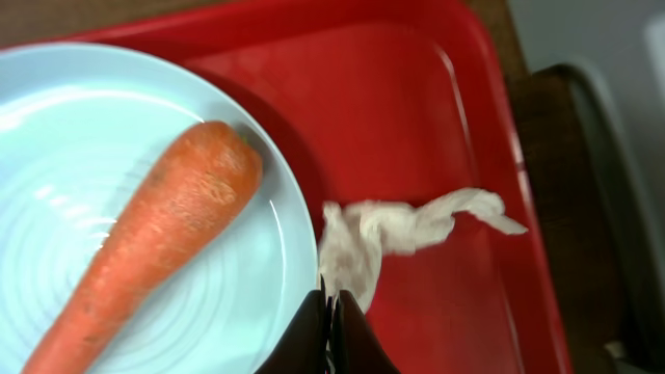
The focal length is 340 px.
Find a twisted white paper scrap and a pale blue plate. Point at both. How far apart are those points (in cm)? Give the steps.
Twisted white paper scrap: at (395, 231), depth ≈ 15.2 cm
Pale blue plate: at (62, 135), depth ≈ 14.5 cm
Gap in the image plane ≈ 15.1 cm
Depth gap = 15.2 - 14.5 = 0.7 cm
Distance = √(gap in the image plane² + depth gap²) = √(15.1² + 0.7²) = 15.1 cm
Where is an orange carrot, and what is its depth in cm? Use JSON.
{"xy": [156, 239], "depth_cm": 12.0}
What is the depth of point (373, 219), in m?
0.15
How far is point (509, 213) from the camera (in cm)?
15.9
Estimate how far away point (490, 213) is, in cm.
15.7
